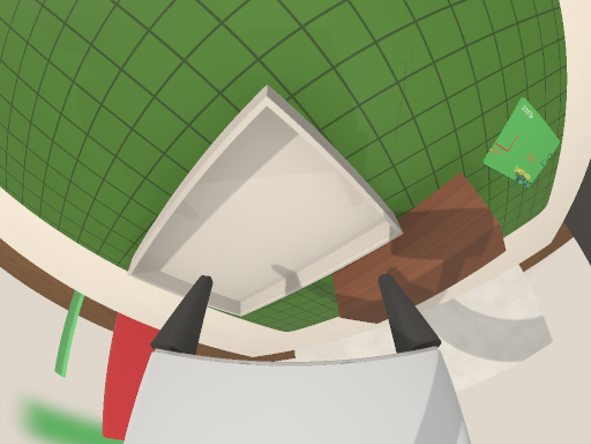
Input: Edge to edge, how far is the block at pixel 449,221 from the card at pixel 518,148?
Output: roughly 1.8 cm
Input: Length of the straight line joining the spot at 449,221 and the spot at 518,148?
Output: roughly 8.2 cm
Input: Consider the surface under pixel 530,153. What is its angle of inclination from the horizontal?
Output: roughly 0°
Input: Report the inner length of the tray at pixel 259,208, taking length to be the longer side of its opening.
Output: roughly 16.0 cm
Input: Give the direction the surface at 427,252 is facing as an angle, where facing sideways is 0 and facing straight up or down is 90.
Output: roughly 0°
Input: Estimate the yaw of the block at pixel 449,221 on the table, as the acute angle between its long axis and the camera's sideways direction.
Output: roughly 50°
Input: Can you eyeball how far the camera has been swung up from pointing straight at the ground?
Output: roughly 48°
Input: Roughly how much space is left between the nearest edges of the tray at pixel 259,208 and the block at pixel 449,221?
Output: roughly 0.7 cm
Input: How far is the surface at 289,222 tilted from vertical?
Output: roughly 90°
